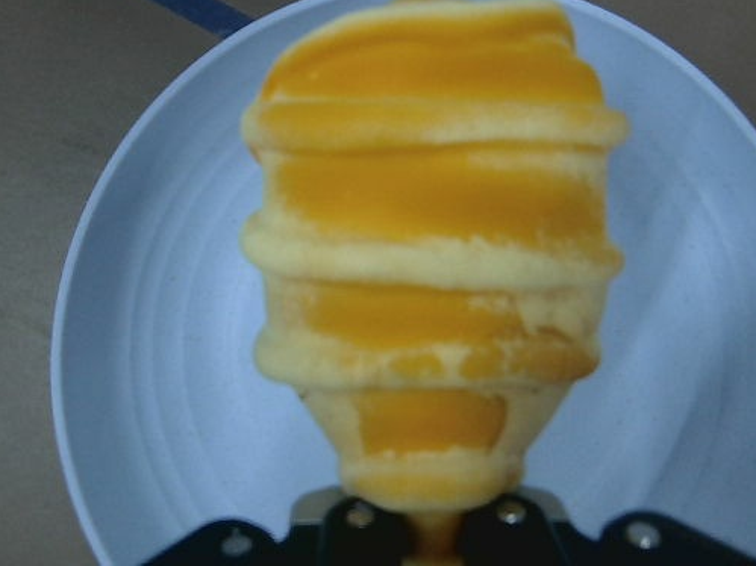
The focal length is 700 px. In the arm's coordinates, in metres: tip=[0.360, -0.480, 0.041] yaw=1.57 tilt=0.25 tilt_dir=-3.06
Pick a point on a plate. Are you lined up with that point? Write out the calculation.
Plate: pixel (700, 422)
Where the gripper would land: (415, 460)
Offset right in the picture ≈ 0.080 m
Offset up in the picture ≈ 0.001 m
Picture right, in the arm's axes = (cos(yaw), sin(yaw)) = (cos(1.57), sin(1.57)) = (0.001, 1.000)
Picture up, in the arm's axes = (-sin(yaw), cos(yaw)) = (-1.000, 0.001)
Move = offset right × picture right + offset up × picture up = 0.080 × (0.001, 1.000) + 0.001 × (-1.000, 0.001) = (-0.001, 0.080) m
Target = tip + move = (0.360, -0.480) + (-0.001, 0.080) = (0.359, -0.400) m
Distance to move = √((-0.001)² + 0.080²) = 0.080 m
Lined up (within 0.02 m)? 0.080 ≥ 0.02, so no
